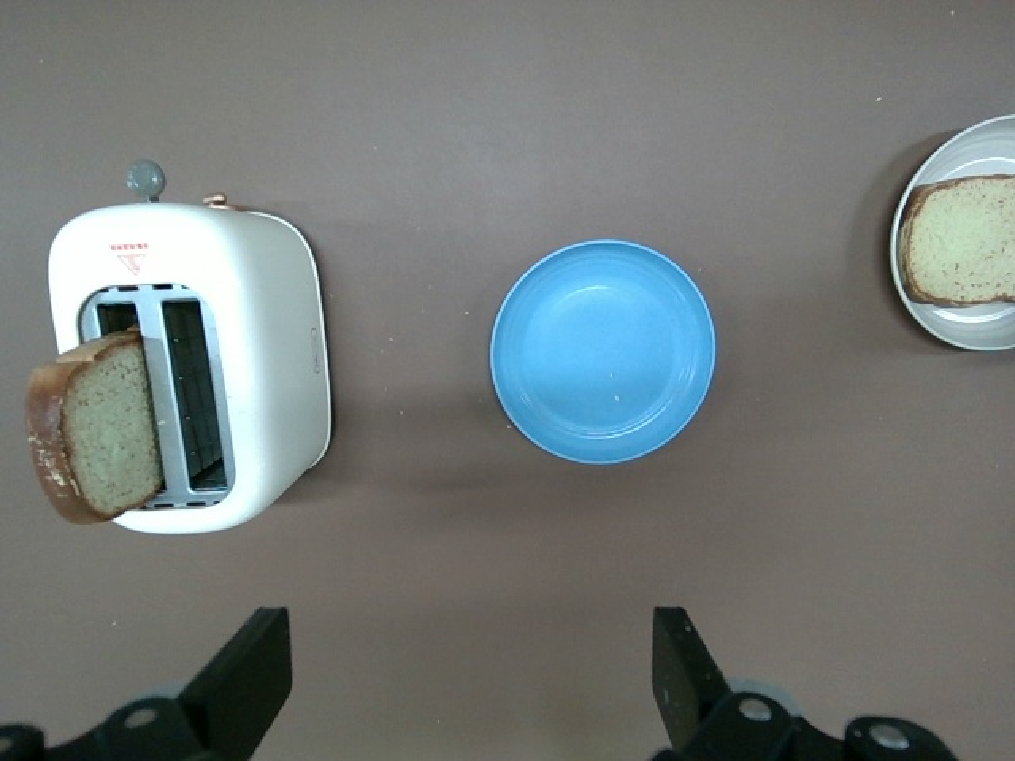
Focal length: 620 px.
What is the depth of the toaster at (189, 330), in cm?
41.1
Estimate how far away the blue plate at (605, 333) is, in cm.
54.8
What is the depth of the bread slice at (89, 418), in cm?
36.5
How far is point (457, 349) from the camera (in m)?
0.560
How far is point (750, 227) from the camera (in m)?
0.544
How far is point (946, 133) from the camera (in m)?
0.531
